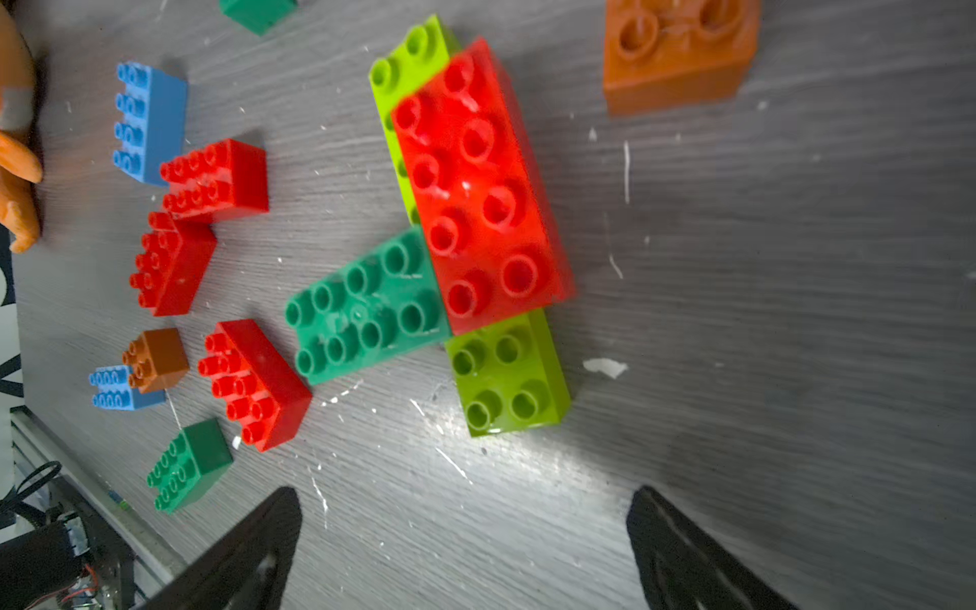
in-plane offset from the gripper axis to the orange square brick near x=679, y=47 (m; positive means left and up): (-0.05, +0.10)
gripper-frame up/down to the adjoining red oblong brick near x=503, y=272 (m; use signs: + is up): +0.06
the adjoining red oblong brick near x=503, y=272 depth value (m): 0.09
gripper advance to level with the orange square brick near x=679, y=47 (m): 0.04
